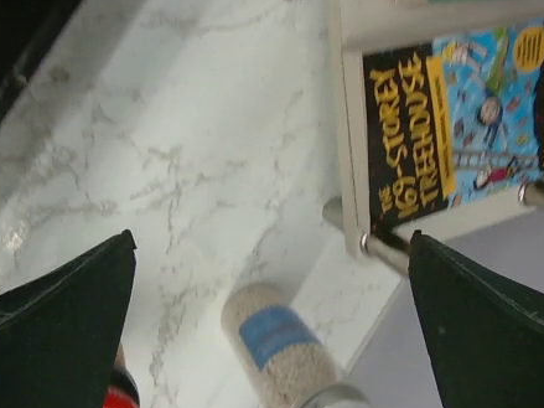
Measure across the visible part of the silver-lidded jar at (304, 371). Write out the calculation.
Physical size ≈ 5.6 cm
Opposite edges: (262, 405), (328, 352)
Size in pixels = sqrt((328 - 262)^2 + (405 - 352)^2) = 85 px
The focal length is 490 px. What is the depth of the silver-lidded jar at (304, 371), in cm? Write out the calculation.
Depth = focal length * physical size / size in pixels = 490 * 5.6 / 85 = 32.3 cm
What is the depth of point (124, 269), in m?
0.139
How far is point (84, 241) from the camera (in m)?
0.349
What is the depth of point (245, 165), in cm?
38.1
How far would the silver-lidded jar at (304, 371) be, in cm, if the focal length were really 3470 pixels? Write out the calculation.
Depth = focal length * physical size / size in pixels = 3470 * 5.6 / 85 = 228.6 cm
